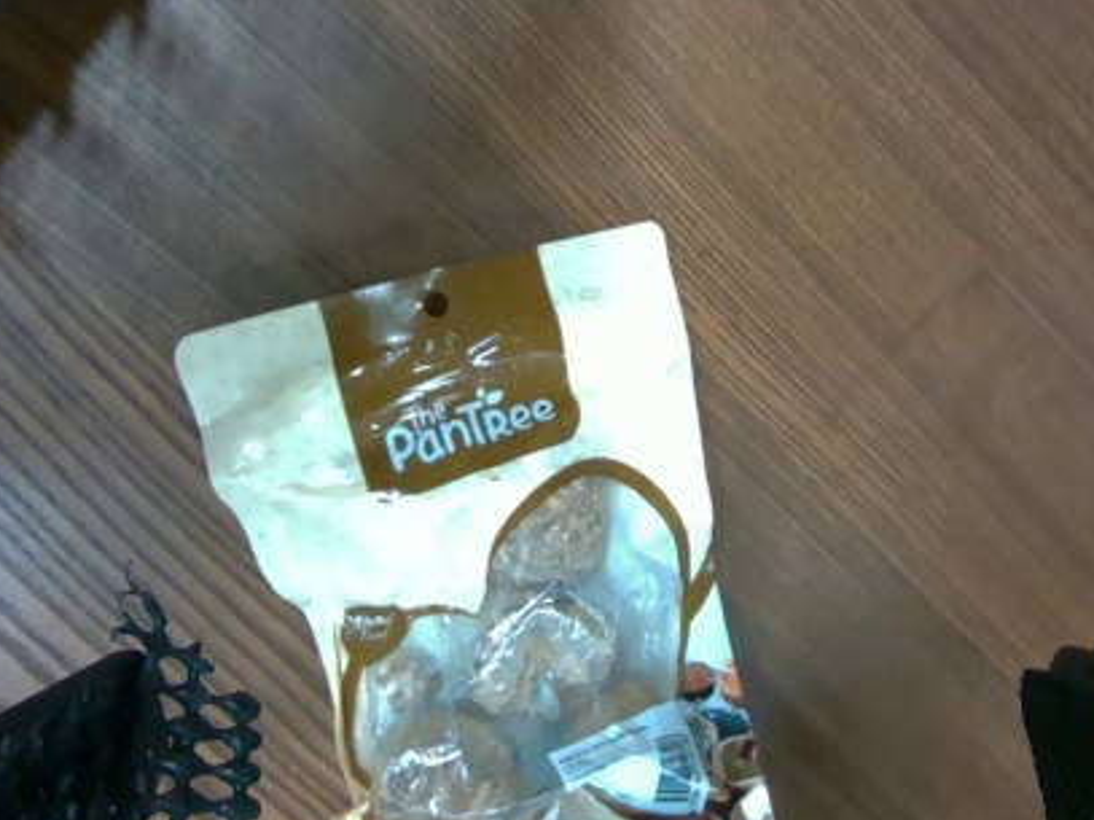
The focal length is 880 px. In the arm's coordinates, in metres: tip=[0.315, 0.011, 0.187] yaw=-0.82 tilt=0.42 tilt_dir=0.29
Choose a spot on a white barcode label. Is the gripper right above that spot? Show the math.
White barcode label: pixel (635, 762)
Going straight down, the gripper lands at: (487, 456)
Offset right in the picture ≈ 0.045 m
Offset up in the picture ≈ -0.095 m
Picture right, in the arm's axes = (cos(yaw), sin(yaw)) = (cos(-0.82), sin(-0.82)) = (0.682, -0.731)
Picture up, in the arm's axes = (-sin(yaw), cos(yaw)) = (0.731, 0.682)
Move = offset right × picture right + offset up × picture up = 0.045 × (0.682, -0.731) + (-0.095) × (0.731, 0.682) = (-0.039, -0.098) m
Target = tip + move = (0.315, 0.011) + (-0.039, -0.098) = (0.276, -0.087) m
Length of the move = √((-0.039)² + (-0.098)²) = 0.105 m
Lined up (within 0.02 m)? 0.105 ≥ 0.02, so no
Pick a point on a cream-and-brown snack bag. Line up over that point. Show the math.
Cream-and-brown snack bag: pixel (450, 412)
Going straight down, the gripper lands at: (487, 456)
Offset right in the picture ≈ -0.011 m
Offset up in the picture ≈ 0.013 m
Picture right, in the arm's axes = (cos(yaw), sin(yaw)) = (cos(-0.82), sin(-0.82)) = (0.682, -0.731)
Picture up, in the arm's axes = (-sin(yaw), cos(yaw)) = (0.731, 0.682)
Move = offset right × picture right + offset up × picture up = -0.011 × (0.682, -0.731) + 0.013 × (0.731, 0.682) = (0.002, 0.017) m
Target = tip + move = (0.315, 0.011) + (0.002, 0.017) = (0.317, 0.028) m
Length of the move = √(0.002² + 0.017²) = 0.017 m
Lined up already (within 0.02 m)? 0.017 < 0.02, so yes
